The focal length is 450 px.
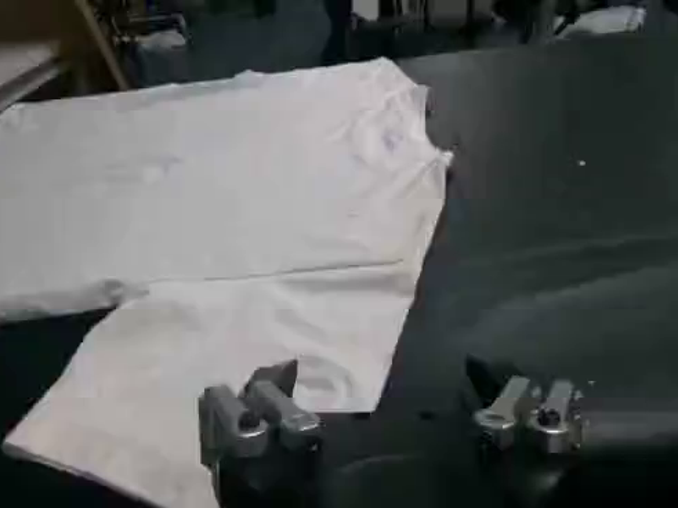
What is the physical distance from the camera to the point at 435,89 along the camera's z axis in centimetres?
53.1

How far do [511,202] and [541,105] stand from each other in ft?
0.576

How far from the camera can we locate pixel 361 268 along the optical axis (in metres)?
0.312

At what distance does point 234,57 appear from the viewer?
387.3 cm

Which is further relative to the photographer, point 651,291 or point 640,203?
point 640,203

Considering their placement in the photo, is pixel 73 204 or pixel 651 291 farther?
pixel 73 204

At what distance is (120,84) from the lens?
119.2 centimetres

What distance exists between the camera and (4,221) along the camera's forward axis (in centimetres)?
46.1

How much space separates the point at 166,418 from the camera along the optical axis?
248mm

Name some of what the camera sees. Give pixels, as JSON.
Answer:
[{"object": "sleeve", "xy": [214, 380]}]

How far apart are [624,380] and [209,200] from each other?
350mm

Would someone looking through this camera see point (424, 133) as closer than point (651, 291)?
No

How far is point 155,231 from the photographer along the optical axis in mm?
396

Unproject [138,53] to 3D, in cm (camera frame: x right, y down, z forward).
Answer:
(-190.1, -190.9, 438.3)

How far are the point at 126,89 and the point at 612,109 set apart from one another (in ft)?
3.794

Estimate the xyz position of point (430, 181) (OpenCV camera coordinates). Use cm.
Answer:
(7.8, -6.1, 38.0)

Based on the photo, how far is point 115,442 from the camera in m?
0.242

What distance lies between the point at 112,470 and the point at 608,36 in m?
0.699
